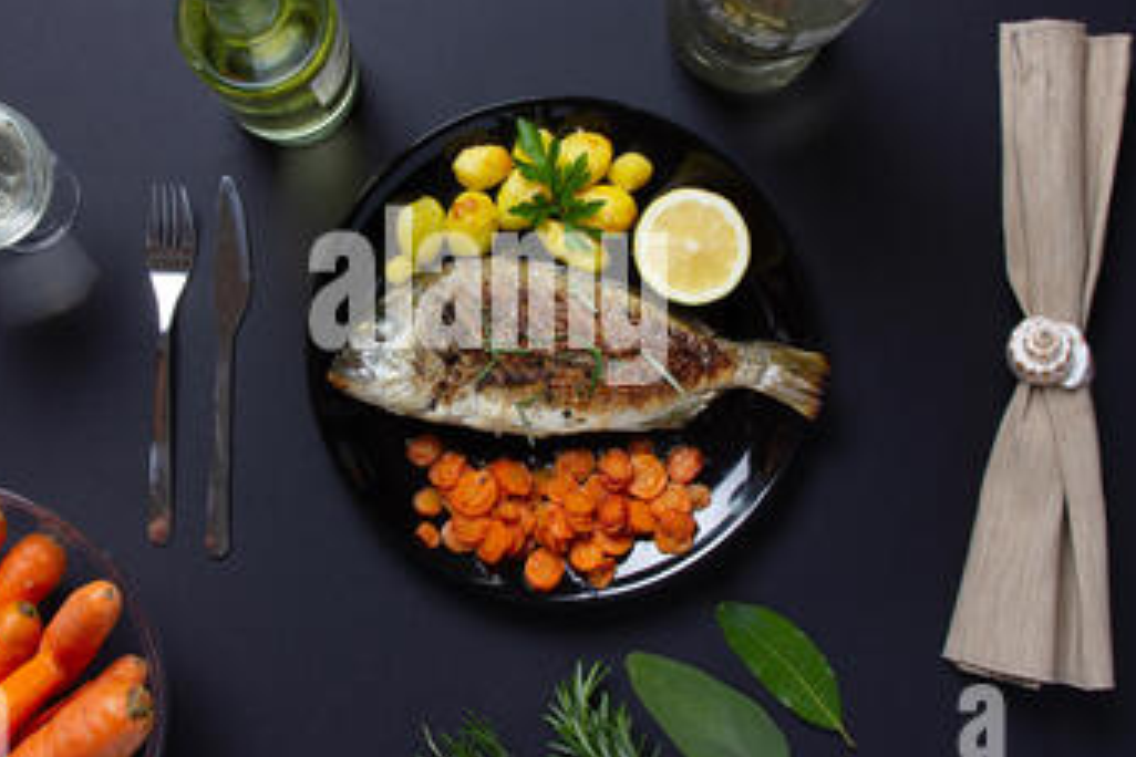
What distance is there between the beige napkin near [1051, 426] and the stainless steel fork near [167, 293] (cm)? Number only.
47.3
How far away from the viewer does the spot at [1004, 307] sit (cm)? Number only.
75.4
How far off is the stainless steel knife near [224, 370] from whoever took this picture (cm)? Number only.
75.0
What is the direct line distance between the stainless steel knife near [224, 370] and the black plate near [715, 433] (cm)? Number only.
26.6
